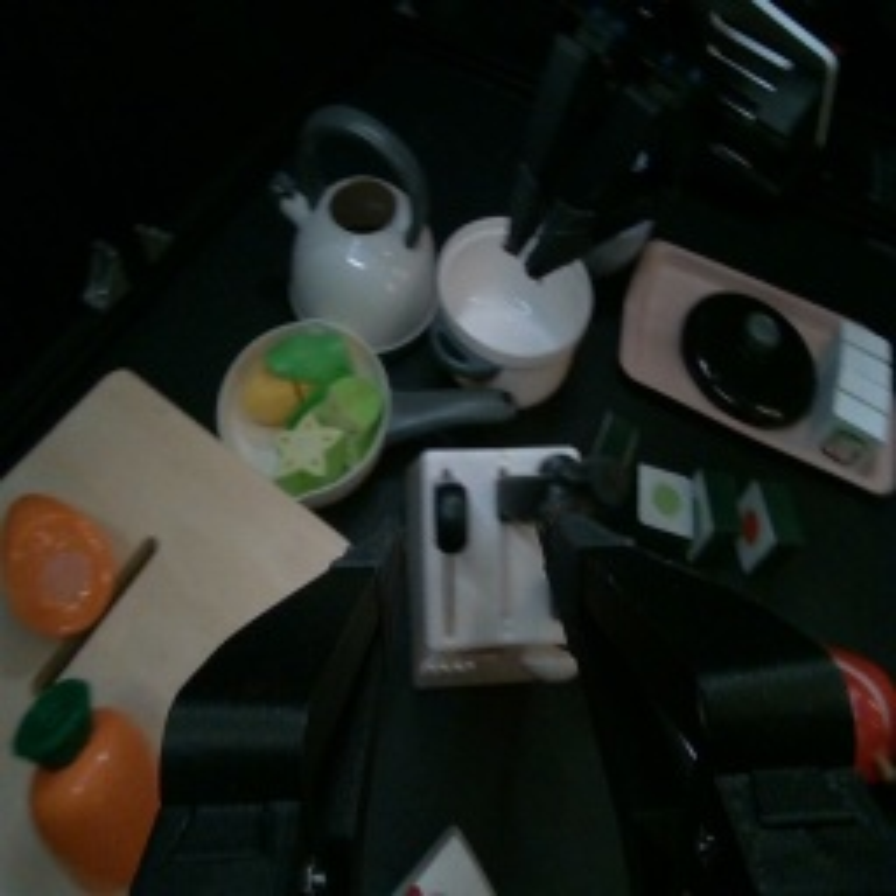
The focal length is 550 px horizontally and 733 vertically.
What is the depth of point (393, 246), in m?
0.405
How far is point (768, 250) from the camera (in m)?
0.521
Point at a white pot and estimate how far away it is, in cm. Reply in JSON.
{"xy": [516, 327], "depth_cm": 43.5}
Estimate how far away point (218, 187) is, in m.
0.474
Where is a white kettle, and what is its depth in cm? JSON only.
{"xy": [358, 250], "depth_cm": 39.8}
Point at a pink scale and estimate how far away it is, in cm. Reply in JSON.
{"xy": [656, 323], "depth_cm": 46.4}
